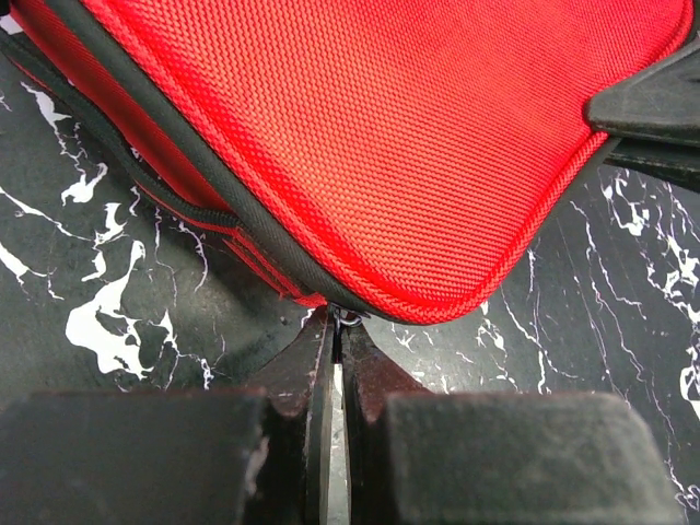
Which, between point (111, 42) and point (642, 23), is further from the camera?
point (642, 23)

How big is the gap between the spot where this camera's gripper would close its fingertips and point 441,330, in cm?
9.6

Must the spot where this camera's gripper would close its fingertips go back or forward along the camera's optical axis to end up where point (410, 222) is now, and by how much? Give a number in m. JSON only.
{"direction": "back", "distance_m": 0.029}

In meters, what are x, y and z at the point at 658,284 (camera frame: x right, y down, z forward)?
(0.210, 0.013, 0.281)

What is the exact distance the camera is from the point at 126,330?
0.182 metres

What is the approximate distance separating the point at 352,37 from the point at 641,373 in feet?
0.885

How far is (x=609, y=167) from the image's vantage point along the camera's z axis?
11.06 inches

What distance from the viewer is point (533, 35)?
0.523 ft

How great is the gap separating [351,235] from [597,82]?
13.0 cm

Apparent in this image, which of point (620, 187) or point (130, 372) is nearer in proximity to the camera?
point (130, 372)

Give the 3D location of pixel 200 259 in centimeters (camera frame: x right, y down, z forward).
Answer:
(-6.4, -0.3, 19.5)

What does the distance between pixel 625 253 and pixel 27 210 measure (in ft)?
1.081

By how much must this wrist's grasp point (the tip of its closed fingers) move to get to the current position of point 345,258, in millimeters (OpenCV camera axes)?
(2, -21, -40)

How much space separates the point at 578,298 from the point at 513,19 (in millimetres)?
170

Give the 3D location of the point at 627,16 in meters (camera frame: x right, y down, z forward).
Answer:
(0.118, -0.103, 0.175)

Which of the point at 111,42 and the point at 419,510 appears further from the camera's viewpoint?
the point at 111,42

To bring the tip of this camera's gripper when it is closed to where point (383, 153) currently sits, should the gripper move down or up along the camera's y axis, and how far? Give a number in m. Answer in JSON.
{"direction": "up", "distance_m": 0.050}

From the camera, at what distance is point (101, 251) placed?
0.599ft

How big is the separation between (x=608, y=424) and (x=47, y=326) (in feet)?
0.654

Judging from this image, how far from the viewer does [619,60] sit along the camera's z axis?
0.171 metres

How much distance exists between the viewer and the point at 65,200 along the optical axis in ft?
0.593

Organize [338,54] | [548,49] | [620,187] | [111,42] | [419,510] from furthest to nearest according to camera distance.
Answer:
1. [620,187]
2. [548,49]
3. [338,54]
4. [111,42]
5. [419,510]

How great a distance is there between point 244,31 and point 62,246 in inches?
5.04

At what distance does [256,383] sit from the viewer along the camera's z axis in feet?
0.280

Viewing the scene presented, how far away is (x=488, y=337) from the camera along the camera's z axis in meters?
0.236

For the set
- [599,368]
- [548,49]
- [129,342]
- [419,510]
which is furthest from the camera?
[599,368]

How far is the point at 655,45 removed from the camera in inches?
6.95
